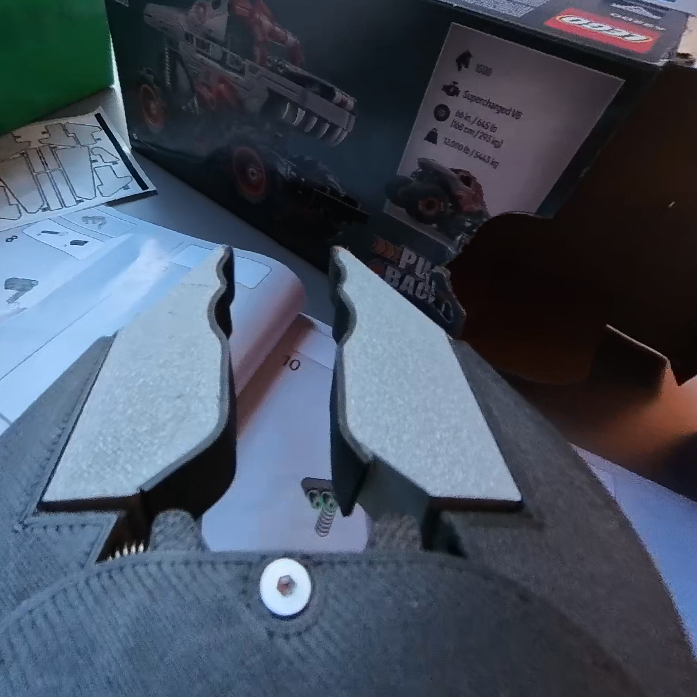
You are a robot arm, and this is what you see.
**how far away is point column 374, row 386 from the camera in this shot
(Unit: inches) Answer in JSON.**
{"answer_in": 3.4}

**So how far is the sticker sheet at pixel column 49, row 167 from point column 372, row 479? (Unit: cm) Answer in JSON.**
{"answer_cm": 30.1}

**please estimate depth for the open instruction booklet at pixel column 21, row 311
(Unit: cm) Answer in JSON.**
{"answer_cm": 17.9}

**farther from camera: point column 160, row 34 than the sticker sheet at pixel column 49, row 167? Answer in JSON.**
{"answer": false}

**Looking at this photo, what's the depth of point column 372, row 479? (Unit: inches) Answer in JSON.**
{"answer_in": 2.9}

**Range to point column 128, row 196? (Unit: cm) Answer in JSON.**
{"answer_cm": 24.8}

